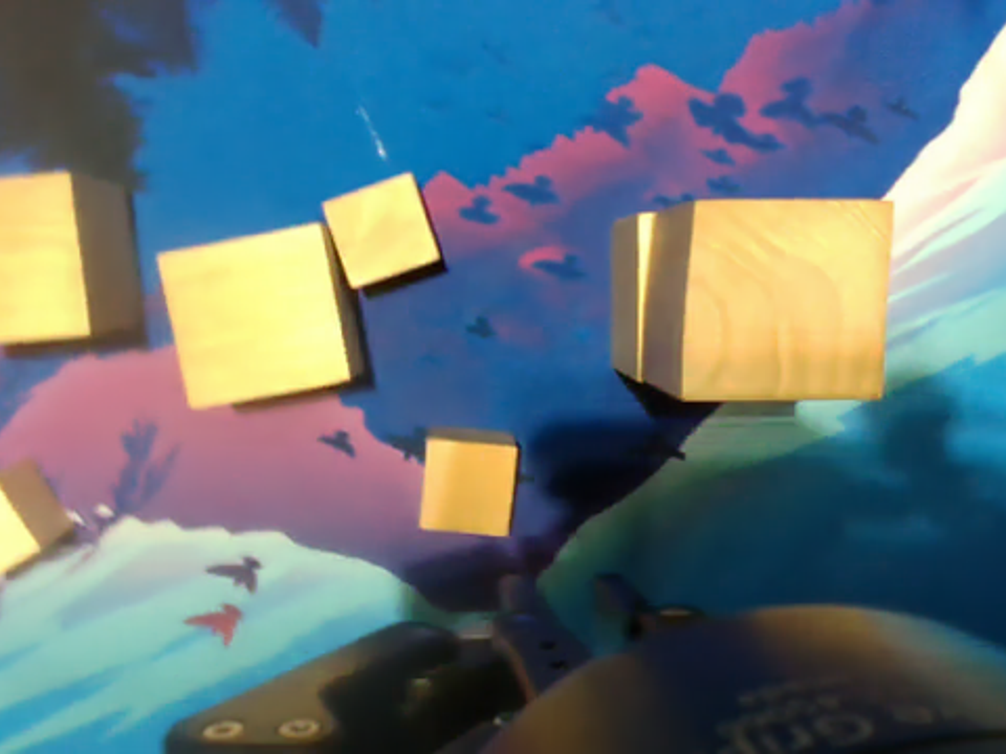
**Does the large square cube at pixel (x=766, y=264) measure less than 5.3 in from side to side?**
Yes

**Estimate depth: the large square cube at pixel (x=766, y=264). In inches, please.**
Depth: 8.9 in.

